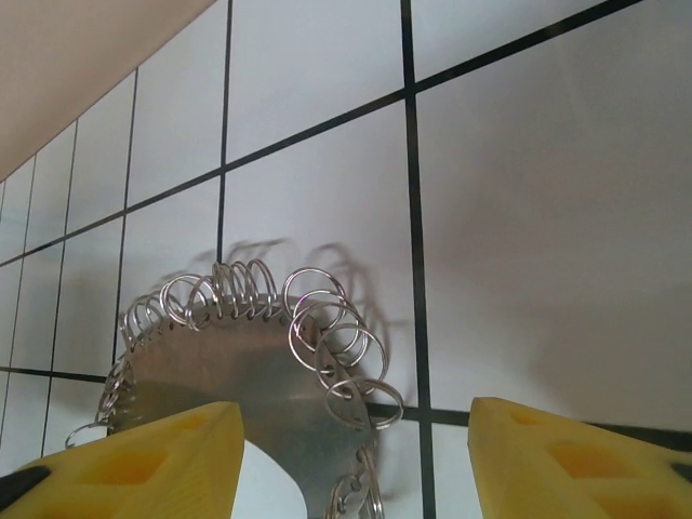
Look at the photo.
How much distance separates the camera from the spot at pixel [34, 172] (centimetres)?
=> 39.7
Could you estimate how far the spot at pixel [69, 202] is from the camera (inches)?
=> 12.9
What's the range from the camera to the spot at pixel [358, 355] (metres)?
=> 0.136
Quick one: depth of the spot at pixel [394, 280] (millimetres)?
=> 132
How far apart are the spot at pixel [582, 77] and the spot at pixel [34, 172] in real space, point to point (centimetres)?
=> 45.9
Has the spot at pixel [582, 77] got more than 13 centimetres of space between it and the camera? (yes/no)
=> no
